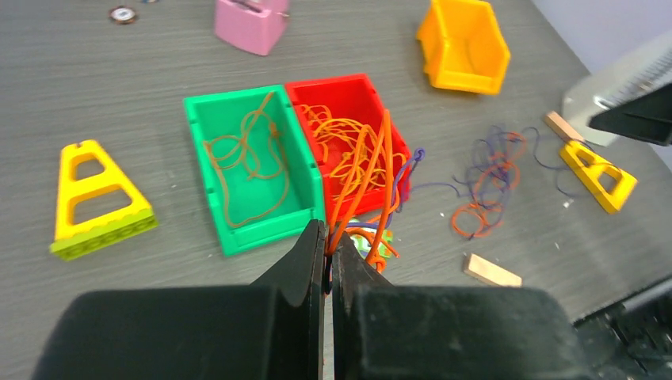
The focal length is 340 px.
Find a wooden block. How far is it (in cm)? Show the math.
Position in the image: (554, 120)
Endpoints: (547, 114), (575, 140)
Size in pixels = √((575 − 547)² + (140 − 114)²) = 38 px
Real size ≈ 6.8 cm
Depth = focal length × real size ÷ size in pixels = 340 × 6.8 ÷ 38 = 60.8 cm
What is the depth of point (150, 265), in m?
0.38
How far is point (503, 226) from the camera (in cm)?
50.4
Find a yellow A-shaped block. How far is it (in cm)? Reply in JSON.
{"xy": [577, 154], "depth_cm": 60.0}
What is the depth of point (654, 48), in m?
0.52
